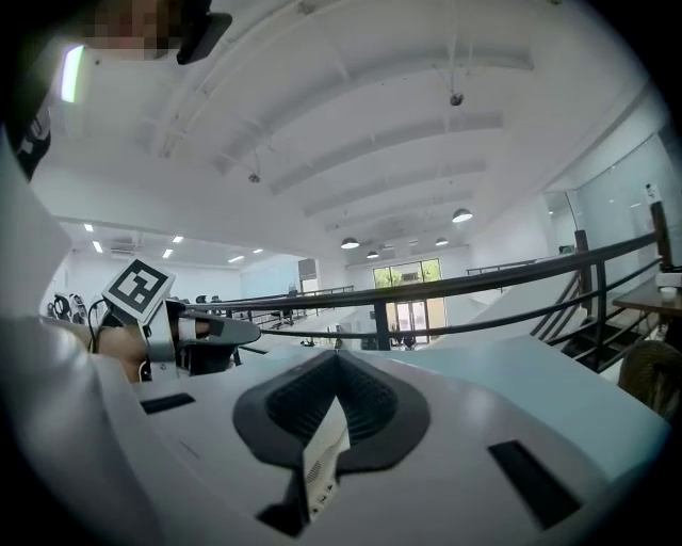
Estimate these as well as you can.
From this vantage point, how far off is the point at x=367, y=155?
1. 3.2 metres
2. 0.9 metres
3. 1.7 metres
1
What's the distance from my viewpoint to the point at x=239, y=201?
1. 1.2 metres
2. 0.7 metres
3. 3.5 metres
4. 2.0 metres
3
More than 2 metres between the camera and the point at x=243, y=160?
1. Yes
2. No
1
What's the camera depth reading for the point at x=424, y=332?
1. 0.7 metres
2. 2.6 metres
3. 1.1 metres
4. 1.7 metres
1
